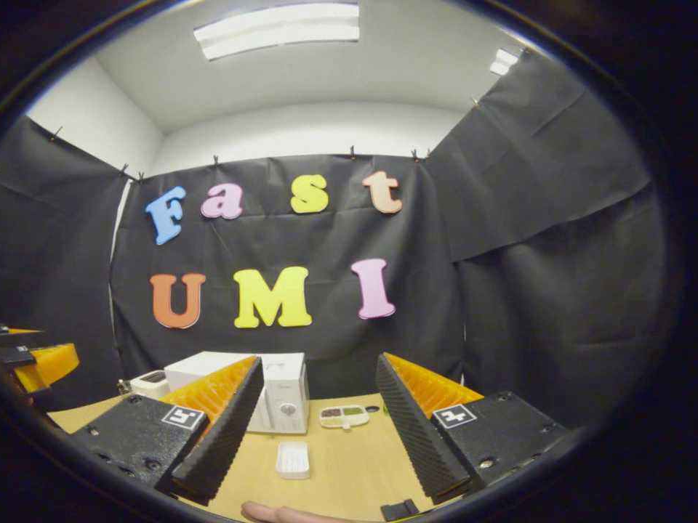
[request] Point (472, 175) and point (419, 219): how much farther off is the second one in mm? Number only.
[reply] 266
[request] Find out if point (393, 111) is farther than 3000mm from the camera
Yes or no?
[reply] no
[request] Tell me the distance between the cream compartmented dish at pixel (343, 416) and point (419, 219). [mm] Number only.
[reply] 1079
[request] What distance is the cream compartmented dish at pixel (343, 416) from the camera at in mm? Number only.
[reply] 622
